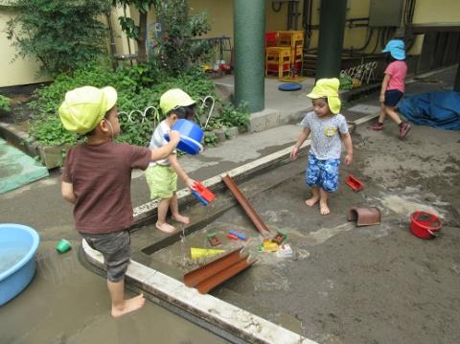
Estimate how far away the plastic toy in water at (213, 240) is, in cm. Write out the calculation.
Edge pixels: (209, 233), (216, 246)
True size ~ 15.5 cm
Size in the image = sqrt((216 - 209)**2 + (246 - 233)**2) = 15 px
Focal length ~ 350 px
Distance = focal length * true size / size in the image = 350 * 15.5 / 15 = 361.7 cm
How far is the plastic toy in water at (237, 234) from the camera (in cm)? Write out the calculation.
Edge pixels: (228, 232), (246, 237)
True size ~ 19.7 cm
Size in the image = sqrt((246 - 228)**2 + (237 - 232)**2) = 19 px
Distance = focal length * true size / size in the image = 350 * 19.7 / 19 = 362.9 cm
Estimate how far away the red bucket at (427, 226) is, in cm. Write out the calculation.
Edge pixels: (409, 225), (441, 224)
True size ~ 34.4 cm
Size in the image = sqrt((441 - 409)**2 + (225 - 224)**2) = 32 px
Distance = focal length * true size / size in the image = 350 * 34.4 / 32 = 376.2 cm
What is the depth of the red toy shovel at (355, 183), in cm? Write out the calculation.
Edge pixels: (345, 176), (363, 188)
True size ~ 29.0 cm
Size in the image = sqrt((363 - 345)**2 + (188 - 176)**2) = 22 px
Distance = focal length * true size / size in the image = 350 * 29.0 / 22 = 461.4 cm
